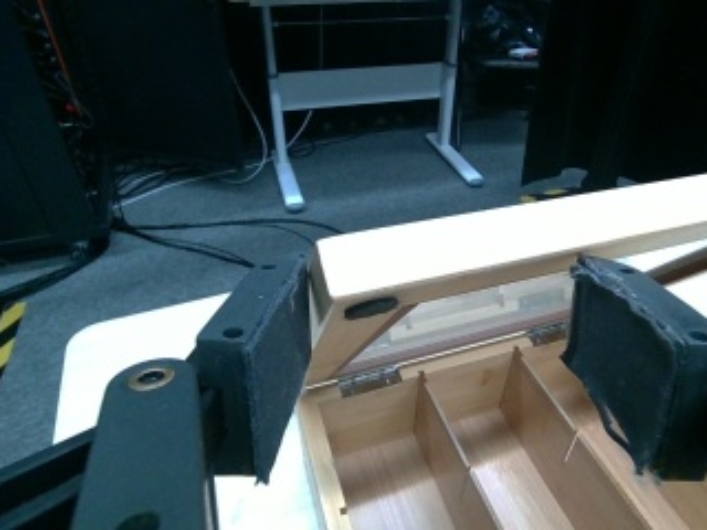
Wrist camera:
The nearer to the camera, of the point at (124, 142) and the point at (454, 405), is the point at (454, 405).
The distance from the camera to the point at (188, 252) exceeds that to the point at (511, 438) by 129cm.
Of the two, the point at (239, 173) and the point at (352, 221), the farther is the point at (239, 173).
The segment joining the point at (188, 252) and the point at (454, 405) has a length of 144cm.
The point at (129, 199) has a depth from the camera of 195cm.
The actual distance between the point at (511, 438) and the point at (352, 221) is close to 150cm.
